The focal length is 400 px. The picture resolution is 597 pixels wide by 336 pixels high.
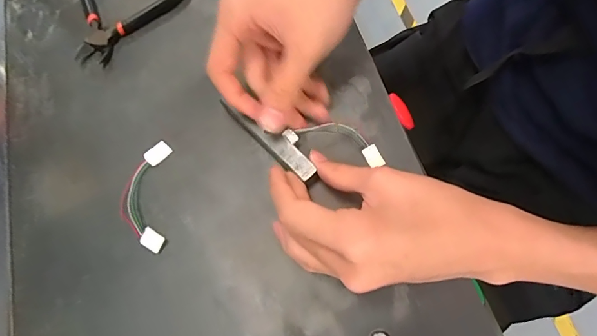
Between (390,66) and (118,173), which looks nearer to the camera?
(118,173)

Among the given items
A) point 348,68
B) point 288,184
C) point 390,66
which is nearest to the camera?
point 288,184

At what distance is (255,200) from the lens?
297 millimetres

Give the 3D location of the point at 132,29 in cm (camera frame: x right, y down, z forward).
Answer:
(-14.5, -12.2, 36.7)

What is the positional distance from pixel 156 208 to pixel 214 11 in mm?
185

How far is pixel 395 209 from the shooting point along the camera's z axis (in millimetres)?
225

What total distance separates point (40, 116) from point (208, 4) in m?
0.167

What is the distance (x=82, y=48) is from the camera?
35.9 cm

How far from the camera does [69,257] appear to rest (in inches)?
11.48

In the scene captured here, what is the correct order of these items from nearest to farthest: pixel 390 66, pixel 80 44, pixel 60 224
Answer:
pixel 60 224
pixel 80 44
pixel 390 66

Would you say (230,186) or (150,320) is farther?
(230,186)

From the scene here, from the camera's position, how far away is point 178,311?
0.891 feet

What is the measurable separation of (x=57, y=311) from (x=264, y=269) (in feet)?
0.455

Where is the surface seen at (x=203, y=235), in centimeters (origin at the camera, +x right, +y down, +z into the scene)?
(-6.6, 4.7, 29.0)

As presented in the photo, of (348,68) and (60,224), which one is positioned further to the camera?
(348,68)

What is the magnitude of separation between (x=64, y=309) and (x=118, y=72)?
0.618ft

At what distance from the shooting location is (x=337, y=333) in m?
0.256

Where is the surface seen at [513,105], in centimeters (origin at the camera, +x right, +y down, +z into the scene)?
(23.6, -6.8, 42.1)

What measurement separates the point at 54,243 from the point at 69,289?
3.6 centimetres

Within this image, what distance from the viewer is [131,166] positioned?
31.3 cm

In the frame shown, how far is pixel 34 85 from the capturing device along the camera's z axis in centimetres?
35.7

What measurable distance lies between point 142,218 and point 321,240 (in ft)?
0.472

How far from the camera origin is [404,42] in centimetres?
53.1
